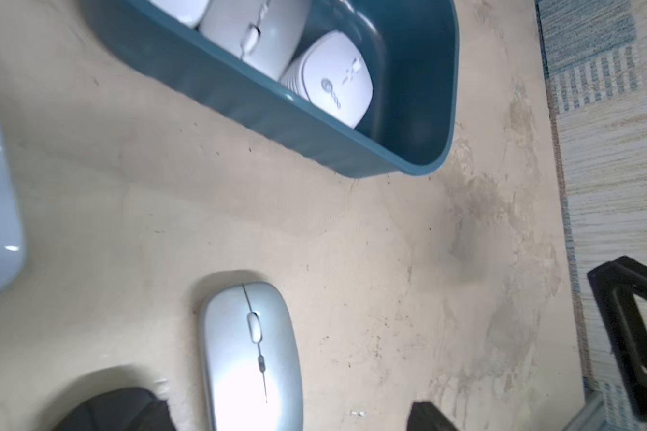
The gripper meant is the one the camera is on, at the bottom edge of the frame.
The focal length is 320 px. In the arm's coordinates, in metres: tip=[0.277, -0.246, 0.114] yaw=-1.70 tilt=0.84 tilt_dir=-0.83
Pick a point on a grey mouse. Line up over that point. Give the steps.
Grey mouse: at (245, 322)
Spot straight below the gripper: (199, 363)
Error right in the picture ≈ 0.024 m
Error up in the picture ≈ 0.016 m
Picture right, in the arm's axes = (cos(yaw), sin(yaw)) = (cos(-1.70), sin(-1.70)) = (-0.129, -0.992)
Picture up, in the arm's axes = (-sin(yaw), cos(yaw)) = (0.992, -0.129)
Move = error right × picture right + error up × picture up = 0.024 × (-0.129, -0.992) + 0.016 × (0.992, -0.129) = (0.013, -0.026) m
Target = tip + move = (0.277, -0.246) + (0.013, -0.026) = (0.290, -0.272) m
Length of the move = √(0.013² + (-0.026)²) = 0.029 m
Lined up before the move (within 0.02 m)? 0.029 ≥ 0.02, so no
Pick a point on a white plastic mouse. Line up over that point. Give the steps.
White plastic mouse: at (328, 77)
Spot straight below the gripper: (199, 363)
Error right in the picture ≈ 0.071 m
Error up in the picture ≈ 0.157 m
Picture right, in the arm's axes = (cos(yaw), sin(yaw)) = (cos(-1.70), sin(-1.70)) = (-0.129, -0.992)
Picture up, in the arm's axes = (-sin(yaw), cos(yaw)) = (0.992, -0.129)
Move = error right × picture right + error up × picture up = 0.071 × (-0.129, -0.992) + 0.157 × (0.992, -0.129) = (0.147, -0.091) m
Target = tip + move = (0.277, -0.246) + (0.147, -0.091) = (0.424, -0.337) m
Length of the move = √(0.147² + (-0.091)²) = 0.173 m
Lined up before the move (within 0.02 m)? 0.173 ≥ 0.02, so no
